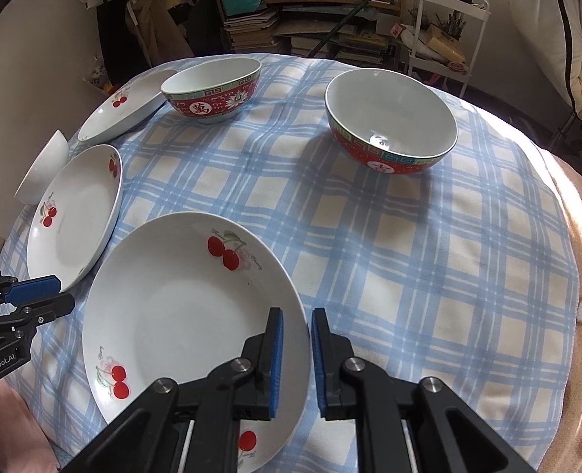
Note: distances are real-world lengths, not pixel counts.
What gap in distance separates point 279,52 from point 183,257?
998 mm

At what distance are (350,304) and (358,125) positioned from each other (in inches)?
6.15

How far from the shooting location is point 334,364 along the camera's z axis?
81 mm

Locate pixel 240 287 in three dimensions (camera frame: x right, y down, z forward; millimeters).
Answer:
(-32, 32, 159)

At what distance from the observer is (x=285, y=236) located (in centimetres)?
18.2

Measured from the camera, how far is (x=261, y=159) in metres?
0.212

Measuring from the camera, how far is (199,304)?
164 millimetres

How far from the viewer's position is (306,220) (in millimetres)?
186

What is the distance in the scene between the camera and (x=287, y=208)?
19.0 cm

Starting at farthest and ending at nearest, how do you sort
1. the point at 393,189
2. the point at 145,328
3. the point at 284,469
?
1. the point at 393,189
2. the point at 145,328
3. the point at 284,469

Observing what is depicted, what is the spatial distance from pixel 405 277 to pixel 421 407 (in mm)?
112

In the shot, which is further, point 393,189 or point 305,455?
point 393,189

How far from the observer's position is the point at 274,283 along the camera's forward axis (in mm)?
140

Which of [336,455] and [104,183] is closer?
[336,455]

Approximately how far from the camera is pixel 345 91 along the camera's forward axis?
0.623ft

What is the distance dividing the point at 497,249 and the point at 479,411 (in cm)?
12.5

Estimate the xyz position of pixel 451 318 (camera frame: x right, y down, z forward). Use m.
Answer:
(0.109, 0.054, 0.141)

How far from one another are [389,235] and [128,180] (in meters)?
0.265

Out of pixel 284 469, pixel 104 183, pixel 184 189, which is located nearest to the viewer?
pixel 284 469

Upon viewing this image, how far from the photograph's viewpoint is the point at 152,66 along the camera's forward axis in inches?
31.54

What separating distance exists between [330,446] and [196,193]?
220 millimetres

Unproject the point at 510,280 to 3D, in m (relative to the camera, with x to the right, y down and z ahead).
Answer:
(0.173, 0.031, 0.142)
